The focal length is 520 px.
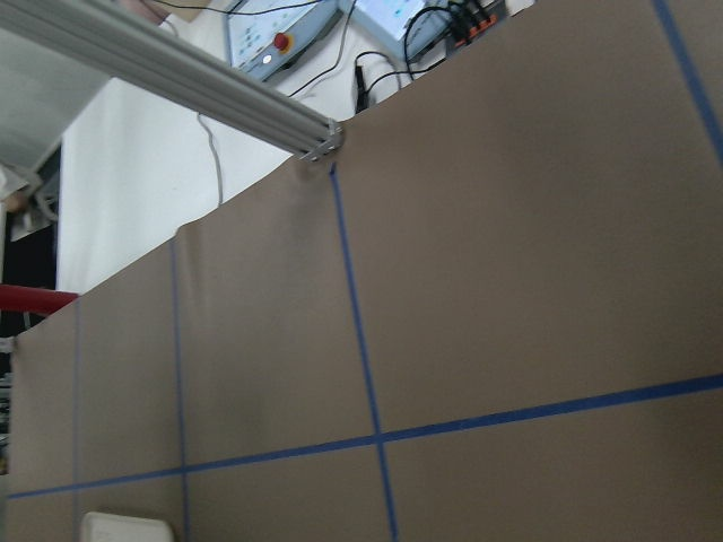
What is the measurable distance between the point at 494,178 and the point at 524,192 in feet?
0.12

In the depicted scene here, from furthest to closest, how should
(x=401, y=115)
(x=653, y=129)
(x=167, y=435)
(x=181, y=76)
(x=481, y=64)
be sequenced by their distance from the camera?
1. (x=167, y=435)
2. (x=401, y=115)
3. (x=481, y=64)
4. (x=181, y=76)
5. (x=653, y=129)

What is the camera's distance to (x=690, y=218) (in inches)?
16.54

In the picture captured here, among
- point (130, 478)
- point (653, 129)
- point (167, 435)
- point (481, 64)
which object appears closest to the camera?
point (653, 129)

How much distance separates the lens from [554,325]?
1.568ft

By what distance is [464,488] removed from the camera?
0.51 metres

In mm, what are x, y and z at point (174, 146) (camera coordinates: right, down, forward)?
(-433, -284, 1201)

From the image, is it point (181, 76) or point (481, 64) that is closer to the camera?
point (181, 76)

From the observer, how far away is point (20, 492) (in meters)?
1.23

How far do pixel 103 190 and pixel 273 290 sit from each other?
0.92 metres

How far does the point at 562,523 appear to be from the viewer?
1.470 ft

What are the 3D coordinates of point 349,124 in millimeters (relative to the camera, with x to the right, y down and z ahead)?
(-17, -190, 685)

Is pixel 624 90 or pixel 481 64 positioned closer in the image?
pixel 624 90

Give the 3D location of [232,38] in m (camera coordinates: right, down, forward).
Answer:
(-0.264, -0.466, 1.054)

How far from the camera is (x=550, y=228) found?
494 mm

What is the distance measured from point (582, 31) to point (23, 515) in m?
1.46

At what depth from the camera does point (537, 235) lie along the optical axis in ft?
1.65

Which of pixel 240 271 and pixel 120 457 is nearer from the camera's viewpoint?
pixel 240 271

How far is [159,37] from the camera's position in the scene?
1.613ft

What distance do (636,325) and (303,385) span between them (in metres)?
0.40

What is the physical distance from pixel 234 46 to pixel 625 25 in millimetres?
785

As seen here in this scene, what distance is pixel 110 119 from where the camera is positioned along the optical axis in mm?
1459

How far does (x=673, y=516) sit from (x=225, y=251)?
666mm
